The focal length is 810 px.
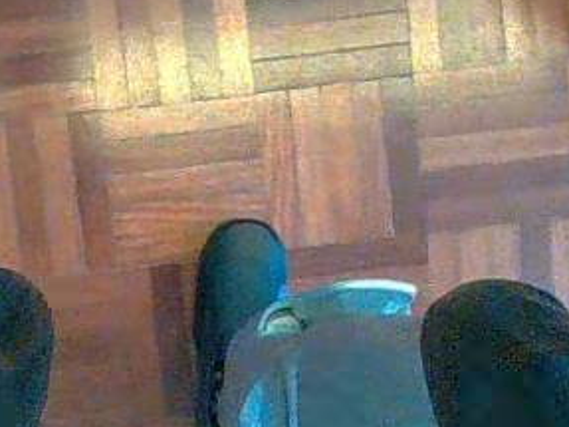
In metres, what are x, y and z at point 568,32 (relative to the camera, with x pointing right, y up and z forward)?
(0.220, 0.141, 0.681)

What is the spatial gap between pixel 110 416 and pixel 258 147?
249 millimetres

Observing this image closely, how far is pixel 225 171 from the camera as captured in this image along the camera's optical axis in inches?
25.54

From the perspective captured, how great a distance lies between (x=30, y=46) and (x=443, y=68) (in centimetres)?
32.4

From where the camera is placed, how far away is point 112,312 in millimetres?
642

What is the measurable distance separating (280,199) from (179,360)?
0.154 metres

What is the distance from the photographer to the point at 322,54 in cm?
65.2

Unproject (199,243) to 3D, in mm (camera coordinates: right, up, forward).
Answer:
(-69, -24, 649)

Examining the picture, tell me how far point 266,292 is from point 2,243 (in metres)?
0.215

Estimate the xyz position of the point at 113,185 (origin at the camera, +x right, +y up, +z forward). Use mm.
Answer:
(-137, 22, 640)

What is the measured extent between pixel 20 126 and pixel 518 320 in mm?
589

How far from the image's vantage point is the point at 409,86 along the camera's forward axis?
66.6 centimetres

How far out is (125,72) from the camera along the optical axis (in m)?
0.632

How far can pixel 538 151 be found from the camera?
68.6cm

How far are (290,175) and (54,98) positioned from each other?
196mm

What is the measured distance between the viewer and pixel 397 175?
2.199 ft

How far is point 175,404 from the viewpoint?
650 millimetres

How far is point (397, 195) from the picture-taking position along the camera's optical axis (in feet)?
2.203
